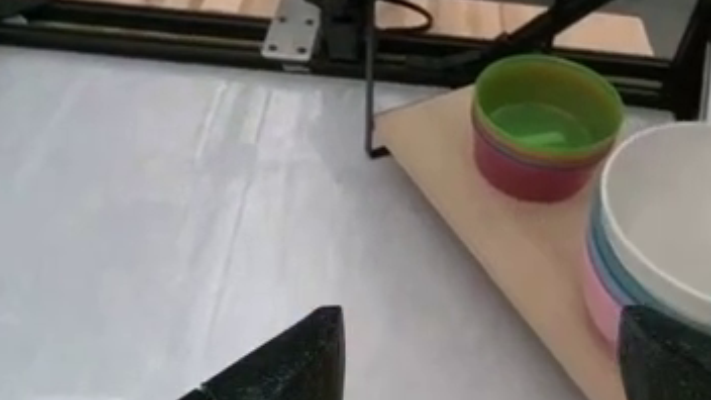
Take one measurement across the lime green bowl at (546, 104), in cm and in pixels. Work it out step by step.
Real size: about 12.2 cm
Opposite edges: (475, 94), (622, 124)
Size in pixels = sqrt((622 - 475)^2 + (124 - 94)^2) = 150 px
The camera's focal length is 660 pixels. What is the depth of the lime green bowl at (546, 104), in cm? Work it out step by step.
Distance = focal length * real size / size in pixels = 660 * 12.2 / 150 = 53.7 cm
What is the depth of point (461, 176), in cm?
57.1
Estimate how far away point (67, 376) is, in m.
0.45
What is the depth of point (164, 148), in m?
0.61
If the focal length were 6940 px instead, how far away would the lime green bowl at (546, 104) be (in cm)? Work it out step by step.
Distance = focal length * real size / size in pixels = 6940 * 12.2 / 150 = 564.5 cm
